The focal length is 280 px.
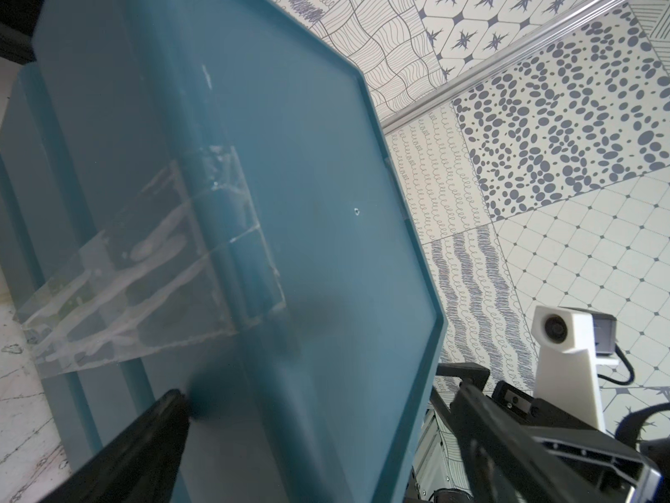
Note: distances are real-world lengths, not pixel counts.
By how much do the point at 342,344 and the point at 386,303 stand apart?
0.171 ft

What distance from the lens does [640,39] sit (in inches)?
22.34

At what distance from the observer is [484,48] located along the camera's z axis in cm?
65.0

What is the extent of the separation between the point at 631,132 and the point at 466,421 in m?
0.76

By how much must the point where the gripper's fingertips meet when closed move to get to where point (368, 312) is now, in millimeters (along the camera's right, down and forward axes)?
(20, -21, 42)

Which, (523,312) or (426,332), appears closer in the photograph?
(426,332)

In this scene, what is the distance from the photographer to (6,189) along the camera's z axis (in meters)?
0.14

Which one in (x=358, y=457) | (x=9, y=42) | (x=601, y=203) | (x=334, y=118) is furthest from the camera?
(x=601, y=203)

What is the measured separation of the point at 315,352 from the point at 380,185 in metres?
0.12

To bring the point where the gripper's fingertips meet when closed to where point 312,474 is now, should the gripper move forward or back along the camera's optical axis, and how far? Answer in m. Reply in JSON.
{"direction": "back", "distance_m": 0.018}

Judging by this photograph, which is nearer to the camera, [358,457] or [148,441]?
[148,441]

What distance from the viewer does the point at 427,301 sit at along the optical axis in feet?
0.72

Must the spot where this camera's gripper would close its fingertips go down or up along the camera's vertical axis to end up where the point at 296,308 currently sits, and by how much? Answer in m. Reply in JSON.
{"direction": "up", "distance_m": 0.030}

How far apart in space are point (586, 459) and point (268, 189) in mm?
233

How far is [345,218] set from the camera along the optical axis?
0.458 feet

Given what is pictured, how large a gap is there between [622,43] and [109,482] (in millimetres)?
919

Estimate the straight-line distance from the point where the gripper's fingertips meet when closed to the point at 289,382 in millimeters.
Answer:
24

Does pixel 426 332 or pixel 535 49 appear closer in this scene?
pixel 426 332

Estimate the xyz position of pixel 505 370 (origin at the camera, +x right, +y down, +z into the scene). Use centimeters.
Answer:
(38.9, 25.5, 67.3)

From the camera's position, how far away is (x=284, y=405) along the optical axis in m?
0.08

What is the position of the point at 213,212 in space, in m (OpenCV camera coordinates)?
(-0.033, -0.010, 0.073)

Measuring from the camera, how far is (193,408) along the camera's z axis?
0.09m

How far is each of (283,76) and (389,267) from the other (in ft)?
0.37

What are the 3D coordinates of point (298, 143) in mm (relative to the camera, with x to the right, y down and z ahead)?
(-16, -43, 119)

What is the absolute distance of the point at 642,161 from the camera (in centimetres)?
55.9

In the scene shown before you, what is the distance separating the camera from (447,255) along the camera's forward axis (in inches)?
29.36

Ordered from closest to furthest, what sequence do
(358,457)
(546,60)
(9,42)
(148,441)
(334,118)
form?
(148,441) → (358,457) → (334,118) → (9,42) → (546,60)
